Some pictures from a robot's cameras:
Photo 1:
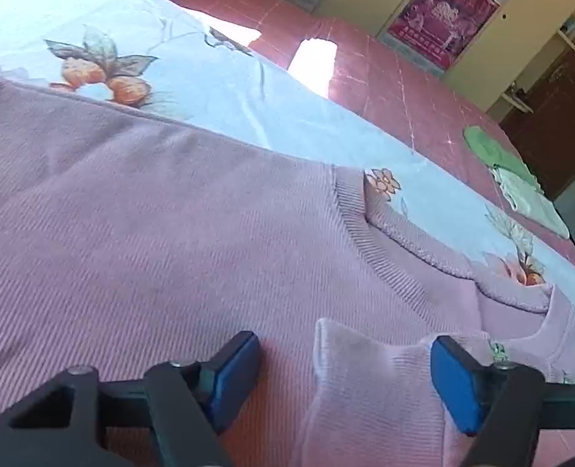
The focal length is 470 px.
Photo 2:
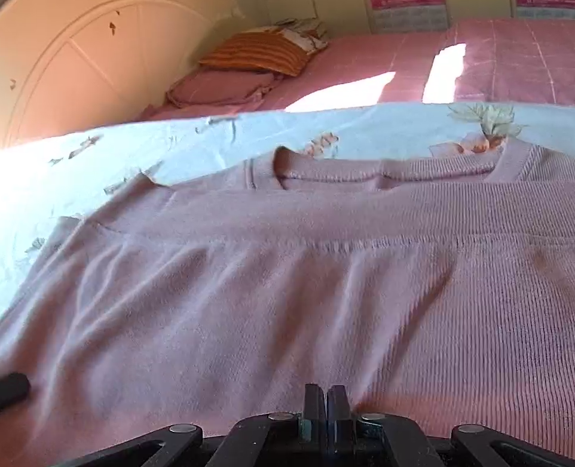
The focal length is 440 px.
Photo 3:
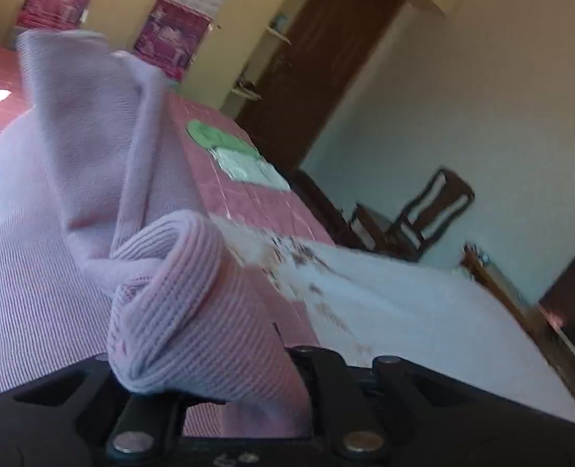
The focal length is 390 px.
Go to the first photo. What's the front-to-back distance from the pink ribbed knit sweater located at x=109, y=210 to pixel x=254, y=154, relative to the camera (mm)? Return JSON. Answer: {"value_mm": 66}
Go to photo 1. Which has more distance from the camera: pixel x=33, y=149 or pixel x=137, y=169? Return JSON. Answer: {"value": "pixel x=137, y=169"}
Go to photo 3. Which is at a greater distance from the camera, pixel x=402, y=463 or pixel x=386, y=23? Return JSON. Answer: {"value": "pixel x=386, y=23"}
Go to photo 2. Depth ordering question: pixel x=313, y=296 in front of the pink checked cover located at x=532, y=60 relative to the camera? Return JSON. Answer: {"value": true}
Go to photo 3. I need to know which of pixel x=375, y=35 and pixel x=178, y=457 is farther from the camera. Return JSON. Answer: {"value": "pixel x=375, y=35"}
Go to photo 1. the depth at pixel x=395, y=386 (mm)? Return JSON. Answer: {"value_mm": 150}
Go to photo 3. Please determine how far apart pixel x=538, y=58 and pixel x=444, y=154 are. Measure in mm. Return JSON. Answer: {"value_mm": 1014}
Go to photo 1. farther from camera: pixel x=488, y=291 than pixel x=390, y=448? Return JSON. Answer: {"value": true}
